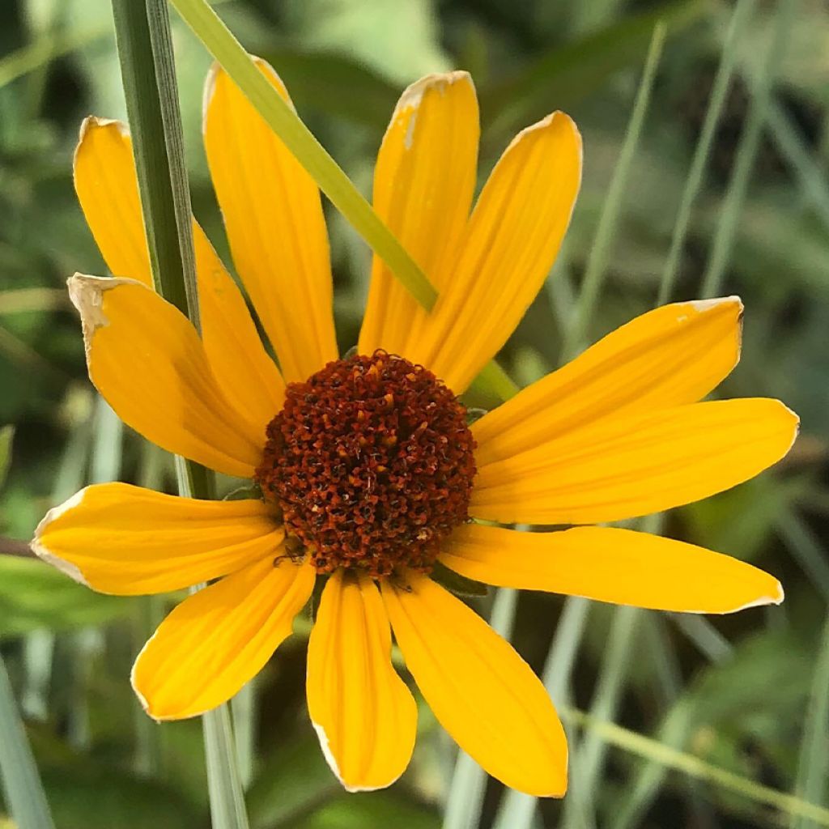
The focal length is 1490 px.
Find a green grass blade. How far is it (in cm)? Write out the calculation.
Pixel: (614, 203)
Endpoints: (571, 357), (663, 24)
Size in pixels = √((663 - 571)² + (357 - 24)²) = 345 px
Real size ≈ 3.2 cm
Distance = focal length × real size / size in pixels = 1490 × 3.2 / 345 = 13.8 cm
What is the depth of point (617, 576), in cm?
11.8
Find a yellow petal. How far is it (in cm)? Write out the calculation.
Pixel: (612, 568)
Endpoints: (445, 546), (781, 588)
Size in pixels = √((781 - 445)² + (588 - 546)²) = 339 px
Real size ≈ 2.7 cm
Distance = focal length × real size / size in pixels = 1490 × 2.7 / 339 = 11.9 cm
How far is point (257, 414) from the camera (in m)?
0.130
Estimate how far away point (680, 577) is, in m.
0.116
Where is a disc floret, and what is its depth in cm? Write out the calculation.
Pixel: (371, 465)
Endpoints: (366, 355), (374, 576)
Size in pixels = √((374 - 366)² + (576 - 355)²) = 221 px
Real size ≈ 1.9 cm
Distance = focal length × real size / size in pixels = 1490 × 1.9 / 221 = 12.8 cm
